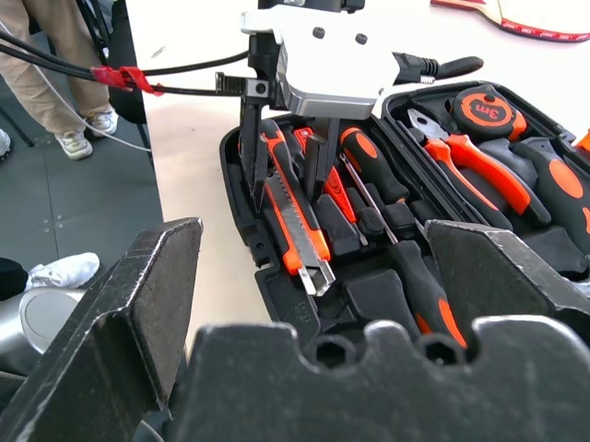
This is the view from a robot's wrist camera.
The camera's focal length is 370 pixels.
From the camera, how far is the long screwdriver @ column 409, row 261 (m)? Round it. Just the number. -> 0.22
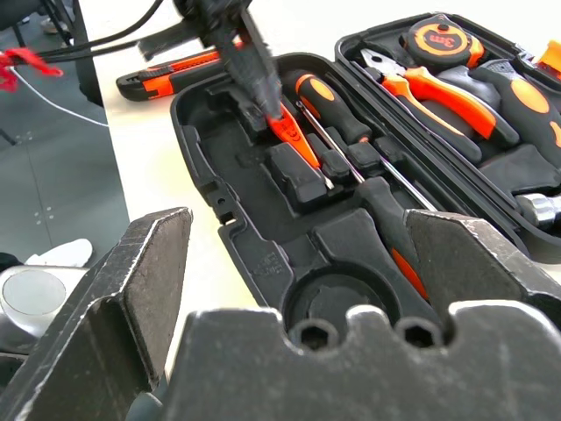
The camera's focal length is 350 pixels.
From the camera, how far is the point at column 202, row 335 (m)? Round it. Just the number. -> 0.05
